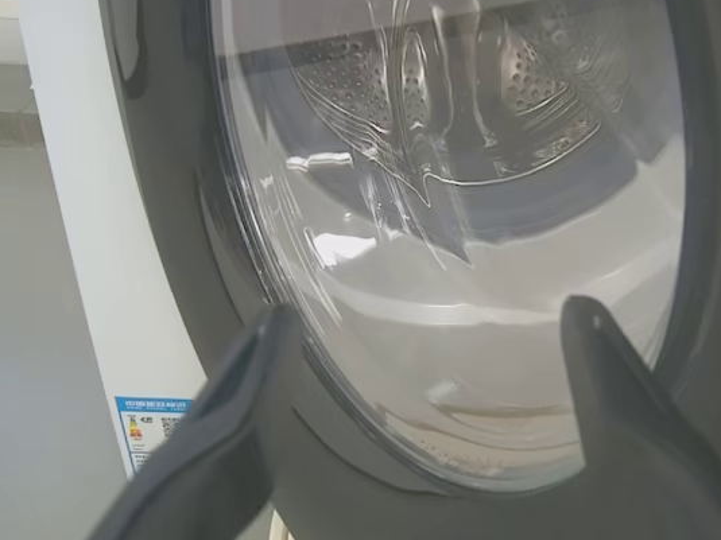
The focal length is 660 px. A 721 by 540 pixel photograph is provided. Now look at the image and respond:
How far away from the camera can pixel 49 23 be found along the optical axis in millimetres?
416

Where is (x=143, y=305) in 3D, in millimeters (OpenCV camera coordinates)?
(-164, 25, 543)

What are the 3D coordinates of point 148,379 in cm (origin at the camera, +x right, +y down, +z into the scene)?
(-17.2, 8.8, 59.2)

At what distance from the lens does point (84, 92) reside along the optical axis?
1.452 feet

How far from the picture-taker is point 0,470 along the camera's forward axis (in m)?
0.700

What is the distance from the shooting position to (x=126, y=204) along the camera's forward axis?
49.1cm

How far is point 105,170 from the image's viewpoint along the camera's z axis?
0.477 meters

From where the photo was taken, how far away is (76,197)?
48.9 cm

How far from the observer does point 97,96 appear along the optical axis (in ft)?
1.458

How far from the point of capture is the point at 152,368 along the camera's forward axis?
58.4cm

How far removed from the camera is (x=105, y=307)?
0.548 meters
